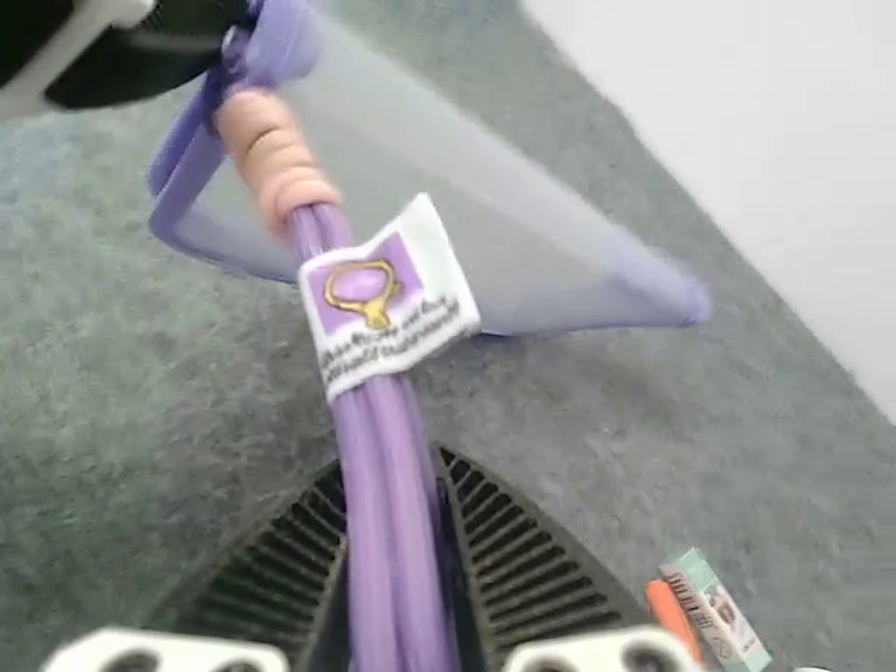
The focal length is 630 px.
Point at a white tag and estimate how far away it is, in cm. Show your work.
Pixel: (387, 300)
Edge pixels: (310, 325), (458, 263)
Apparent size = √((458 − 310)² + (325 − 263)²) = 160 px
Real size ≈ 2.8 cm
Distance = focal length × real size ÷ apparent size = 630 × 2.8 ÷ 160 = 11.0 cm
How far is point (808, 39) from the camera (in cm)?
41.5
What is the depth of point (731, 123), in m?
0.472
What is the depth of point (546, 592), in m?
0.087
